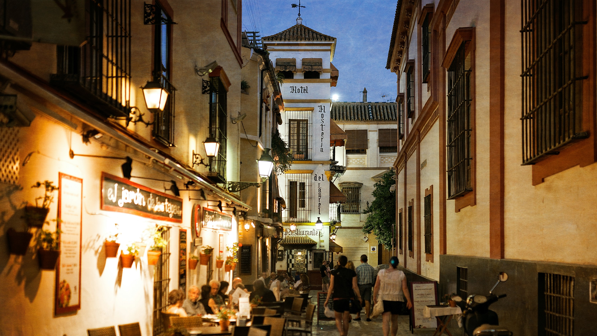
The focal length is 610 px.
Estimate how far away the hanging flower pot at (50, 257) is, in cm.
568.0
